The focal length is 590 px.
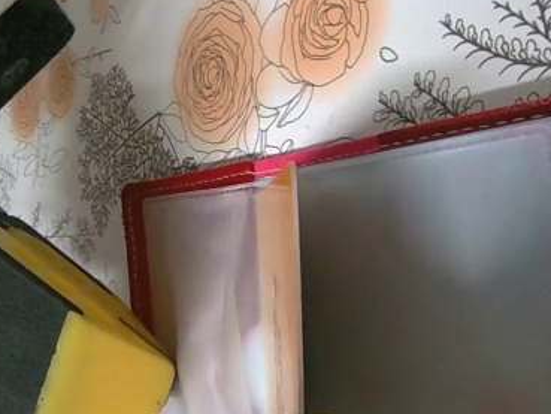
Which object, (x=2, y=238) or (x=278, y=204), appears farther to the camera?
(x=2, y=238)

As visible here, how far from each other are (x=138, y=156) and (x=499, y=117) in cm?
12.6

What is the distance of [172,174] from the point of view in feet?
0.583

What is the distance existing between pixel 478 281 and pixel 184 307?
0.094 m

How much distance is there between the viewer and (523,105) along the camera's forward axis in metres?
0.096

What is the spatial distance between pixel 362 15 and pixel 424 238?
0.165ft

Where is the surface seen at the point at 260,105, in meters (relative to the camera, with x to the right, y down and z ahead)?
(-0.004, -0.025, 0.147)

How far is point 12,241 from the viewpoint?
15.2cm

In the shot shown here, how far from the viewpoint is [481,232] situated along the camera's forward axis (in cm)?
9.4

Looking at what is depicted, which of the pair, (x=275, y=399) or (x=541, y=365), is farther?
(x=275, y=399)

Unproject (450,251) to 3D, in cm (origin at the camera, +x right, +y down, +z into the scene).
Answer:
(3.0, 0.8, 9.9)

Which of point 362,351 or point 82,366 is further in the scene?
point 82,366

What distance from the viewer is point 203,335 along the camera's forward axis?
0.158 metres

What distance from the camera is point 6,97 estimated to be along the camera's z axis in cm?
16.7

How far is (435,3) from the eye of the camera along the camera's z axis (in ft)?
0.358

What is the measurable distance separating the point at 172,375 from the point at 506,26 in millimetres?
120

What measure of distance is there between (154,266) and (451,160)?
10.8 centimetres

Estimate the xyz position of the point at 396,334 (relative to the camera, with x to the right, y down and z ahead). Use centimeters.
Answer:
(2.3, 2.4, 10.8)

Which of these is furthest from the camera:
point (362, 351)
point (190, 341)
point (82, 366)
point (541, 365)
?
point (190, 341)

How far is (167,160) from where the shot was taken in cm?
18.0

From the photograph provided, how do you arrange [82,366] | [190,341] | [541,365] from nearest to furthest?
1. [541,365]
2. [82,366]
3. [190,341]

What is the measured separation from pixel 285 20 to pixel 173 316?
0.088 m

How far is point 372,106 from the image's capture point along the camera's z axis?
12.1 cm
